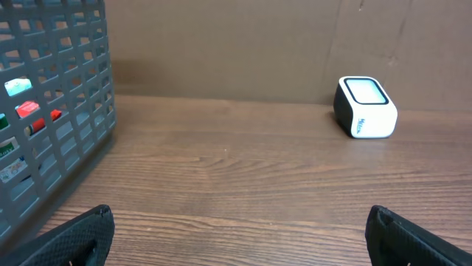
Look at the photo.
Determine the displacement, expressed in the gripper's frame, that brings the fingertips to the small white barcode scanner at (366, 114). right 242 millimeters / down 91 millimeters / forward 348 millimeters
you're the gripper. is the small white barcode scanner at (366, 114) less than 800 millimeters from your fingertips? yep
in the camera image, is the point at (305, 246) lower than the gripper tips yep
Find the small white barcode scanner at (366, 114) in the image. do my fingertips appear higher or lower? lower
